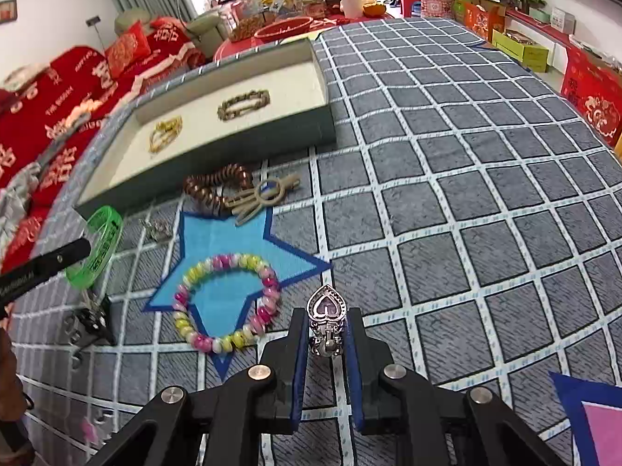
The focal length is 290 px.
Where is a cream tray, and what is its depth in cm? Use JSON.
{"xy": [279, 122], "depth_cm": 19.5}
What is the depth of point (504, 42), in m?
1.20
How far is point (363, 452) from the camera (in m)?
0.10
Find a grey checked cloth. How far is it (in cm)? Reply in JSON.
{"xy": [490, 240], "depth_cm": 14.7}
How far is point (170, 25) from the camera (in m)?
1.46
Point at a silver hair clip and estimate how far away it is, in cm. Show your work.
Position in the image: (325, 307)
Opposite edges: (326, 284), (326, 356)
Size in pixels = 356 − 284 = 72 px
True size ≈ 3.4 cm
Distance from the camera = focal length × true size / size in pixels = 290 × 3.4 / 72 = 13.7 cm
